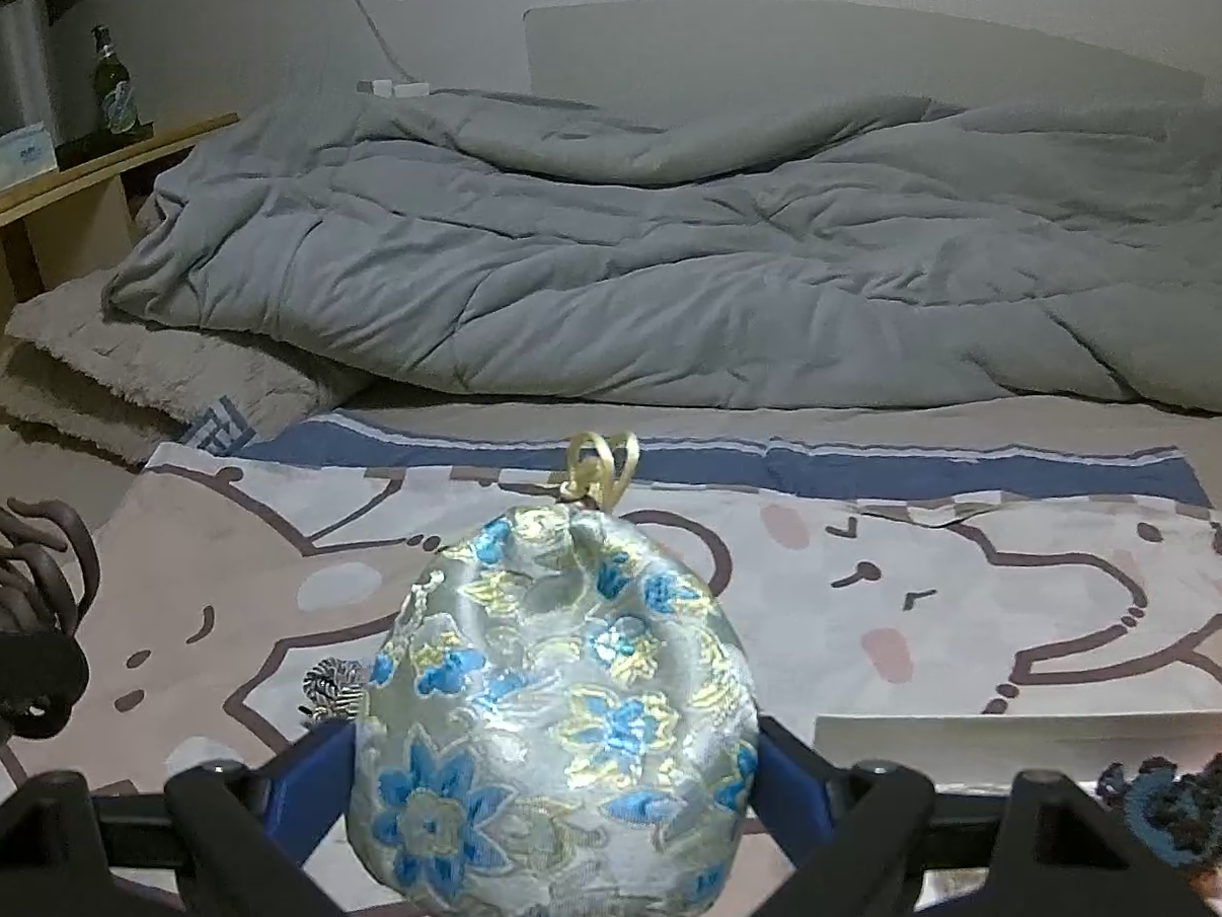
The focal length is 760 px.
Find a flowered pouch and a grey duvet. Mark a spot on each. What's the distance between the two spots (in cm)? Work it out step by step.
Flowered pouch: at (558, 719), depth ≈ 11.7 cm
Grey duvet: at (891, 248), depth ≈ 69.5 cm
Offset in the image plane ≈ 48.9 cm
Depth offset = 69.5 − 11.7 = 57.8 cm
Straight-line distance = √(offset in the image plane² + depth offset²) = √(48.9² + 57.8²) = 75.7 cm
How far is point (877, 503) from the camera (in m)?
0.524
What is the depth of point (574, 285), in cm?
73.3
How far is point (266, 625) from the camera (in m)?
0.502
